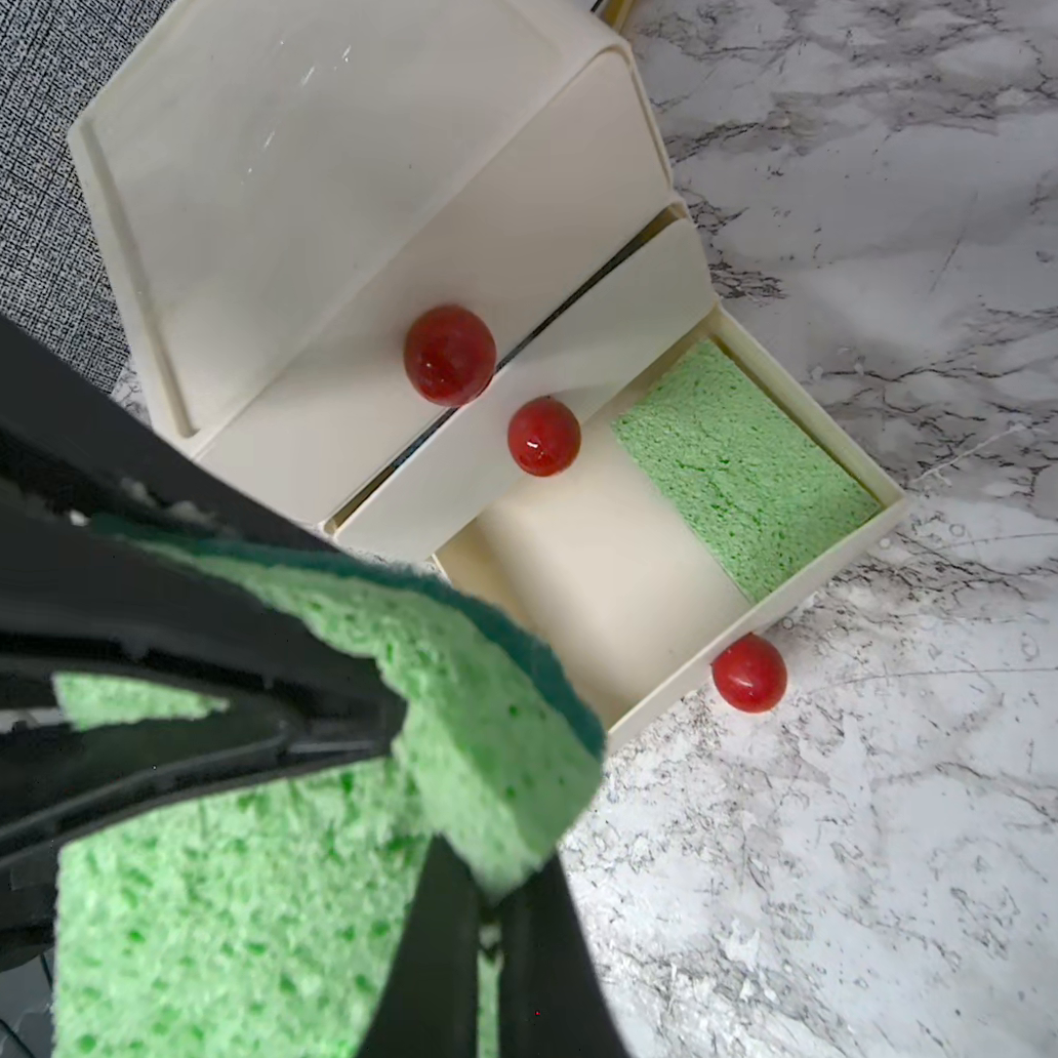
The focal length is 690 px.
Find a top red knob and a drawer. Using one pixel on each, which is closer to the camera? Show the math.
Top red knob: pixel (452, 350), depth ≈ 22.0 cm
Drawer: pixel (651, 298), depth ≈ 27.5 cm
Depths: 22.0 < 27.5
Closer to the camera: top red knob
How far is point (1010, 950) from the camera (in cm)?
26.3
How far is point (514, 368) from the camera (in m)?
0.265
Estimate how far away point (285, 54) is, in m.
0.266
